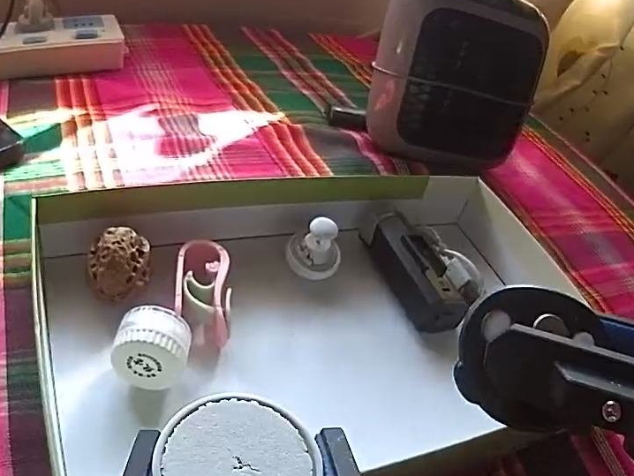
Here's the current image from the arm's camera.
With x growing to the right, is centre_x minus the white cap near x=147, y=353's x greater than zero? yes
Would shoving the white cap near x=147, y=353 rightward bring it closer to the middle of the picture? yes
